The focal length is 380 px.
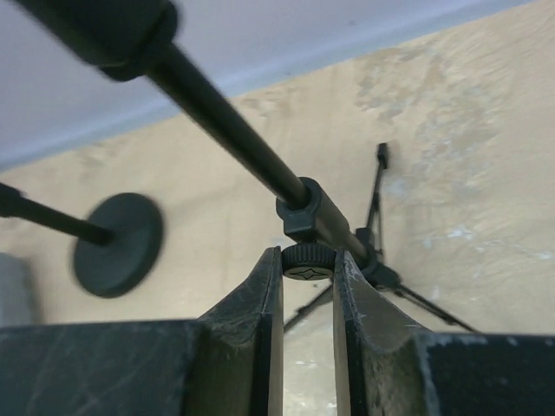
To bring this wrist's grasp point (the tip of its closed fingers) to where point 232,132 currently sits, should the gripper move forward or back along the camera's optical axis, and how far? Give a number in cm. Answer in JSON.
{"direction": "back", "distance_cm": 4.0}

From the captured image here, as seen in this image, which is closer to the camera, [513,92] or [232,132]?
[232,132]

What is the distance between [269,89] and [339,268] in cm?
31.8

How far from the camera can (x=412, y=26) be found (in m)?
0.354

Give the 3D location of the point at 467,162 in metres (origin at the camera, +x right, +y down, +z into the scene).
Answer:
(0.146, -0.035, 0.275)

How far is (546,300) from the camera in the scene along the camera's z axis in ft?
0.719

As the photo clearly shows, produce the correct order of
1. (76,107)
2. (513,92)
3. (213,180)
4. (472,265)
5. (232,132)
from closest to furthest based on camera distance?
(232,132)
(472,265)
(513,92)
(213,180)
(76,107)

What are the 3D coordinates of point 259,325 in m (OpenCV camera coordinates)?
(-0.004, 0.024, 0.079)

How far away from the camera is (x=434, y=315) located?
0.246m

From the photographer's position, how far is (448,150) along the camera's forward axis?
11.26 inches

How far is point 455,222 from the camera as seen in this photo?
263 mm

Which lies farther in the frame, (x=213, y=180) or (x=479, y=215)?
(x=213, y=180)

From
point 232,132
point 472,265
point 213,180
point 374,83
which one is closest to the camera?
point 232,132

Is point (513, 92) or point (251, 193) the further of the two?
point (251, 193)

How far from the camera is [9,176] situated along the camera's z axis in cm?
57.7

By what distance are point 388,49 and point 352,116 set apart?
0.255 ft

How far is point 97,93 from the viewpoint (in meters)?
0.465

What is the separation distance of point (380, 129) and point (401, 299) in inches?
5.78

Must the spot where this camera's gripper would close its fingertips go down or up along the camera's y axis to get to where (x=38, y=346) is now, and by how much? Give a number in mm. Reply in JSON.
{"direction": "up", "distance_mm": 16}

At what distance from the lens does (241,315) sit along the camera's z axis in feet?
0.276

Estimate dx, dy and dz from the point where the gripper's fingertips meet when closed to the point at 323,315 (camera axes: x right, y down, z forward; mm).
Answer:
(23, 53, 136)

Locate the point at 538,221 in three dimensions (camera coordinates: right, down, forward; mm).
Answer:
(176, 9, 238)

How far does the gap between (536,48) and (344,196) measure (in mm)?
195

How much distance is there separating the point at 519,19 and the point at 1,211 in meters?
0.445

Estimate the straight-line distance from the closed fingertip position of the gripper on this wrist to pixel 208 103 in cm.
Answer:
8.0

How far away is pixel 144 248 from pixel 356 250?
0.250 meters

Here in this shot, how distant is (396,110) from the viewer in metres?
0.322
